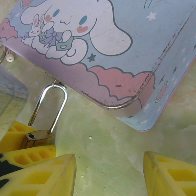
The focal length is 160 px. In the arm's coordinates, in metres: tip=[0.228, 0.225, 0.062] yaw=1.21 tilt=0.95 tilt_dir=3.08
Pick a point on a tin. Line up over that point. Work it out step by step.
Tin: at (109, 52)
Going straight down, the gripper lands at: (132, 164)
Offset right in the picture ≈ 0.013 m, after correcting for the viewing angle (in raw pixels, the point is left of the landing spot)
Offset up in the picture ≈ 0.057 m
Picture right, in the arm's axes = (cos(yaw), sin(yaw)) = (cos(1.21), sin(1.21)) = (0.353, 0.936)
Picture up, in the arm's axes = (-sin(yaw), cos(yaw)) = (-0.936, 0.353)
Move = offset right · picture right + offset up · picture up = 0.013 · (0.353, 0.936) + 0.057 · (-0.936, 0.353) = (-0.049, 0.032) m
Goal = tip + move = (0.228, 0.225) + (-0.049, 0.032) = (0.179, 0.257) m
Distance to move = √((-0.049)² + 0.032²) = 0.059 m
Already lined up (within 0.02 m)? 0.059 ≥ 0.02, so no
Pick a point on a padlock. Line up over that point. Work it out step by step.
Padlock: at (40, 136)
Going straight down, the gripper lands at: (132, 164)
Offset right in the picture ≈ -0.084 m
Offset up in the picture ≈ 0.028 m
Picture right, in the arm's axes = (cos(yaw), sin(yaw)) = (cos(1.21), sin(1.21)) = (0.353, 0.936)
Picture up, in the arm's axes = (-sin(yaw), cos(yaw)) = (-0.936, 0.353)
Move = offset right · picture right + offset up · picture up = -0.084 · (0.353, 0.936) + 0.028 · (-0.936, 0.353) = (-0.056, -0.069) m
Goal = tip + move = (0.228, 0.225) + (-0.056, -0.069) = (0.172, 0.156) m
Distance to move = √((-0.056)² + (-0.069)²) = 0.089 m
Already lined up (within 0.02 m)? 0.089 ≥ 0.02, so no
